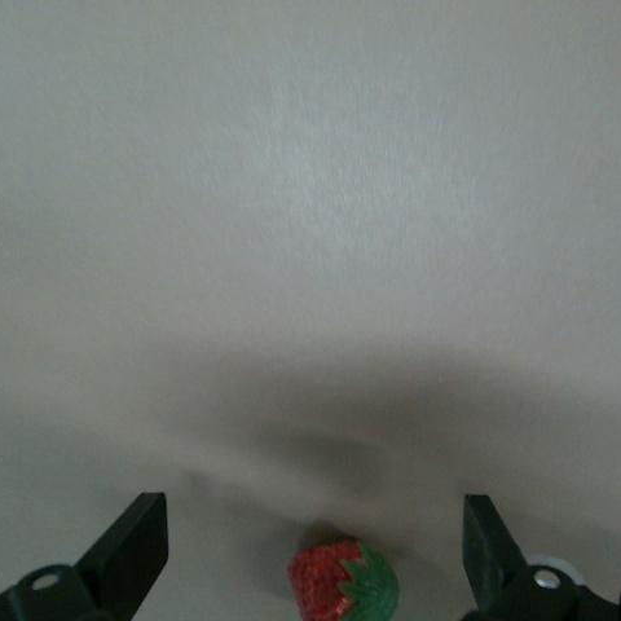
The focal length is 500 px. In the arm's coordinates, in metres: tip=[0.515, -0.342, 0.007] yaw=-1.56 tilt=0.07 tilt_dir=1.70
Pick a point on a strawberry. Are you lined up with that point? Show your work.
Strawberry: at (344, 582)
Spot straight below the gripper: (321, 487)
Gap right in the image ~ 0.010 m
Gap up in the image ~ -0.019 m
Image right, in the arm's axes = (cos(yaw), sin(yaw)) = (cos(-1.56), sin(-1.56)) = (0.011, -1.000)
Image up, in the arm's axes = (-sin(yaw), cos(yaw)) = (1.000, 0.011)
Move = gap right * image right + gap up * image up = 0.010 * (0.011, -1.000) + (-0.019) * (1.000, 0.011) = (-0.019, -0.010) m
New position = tip + move = (0.515, -0.342) + (-0.019, -0.010) = (0.496, -0.352) m
Distance to move = sqrt((-0.019)**2 + (-0.010)**2) = 0.021 m
Lined up (within 0.02 m)? 0.021 >= 0.02, so no
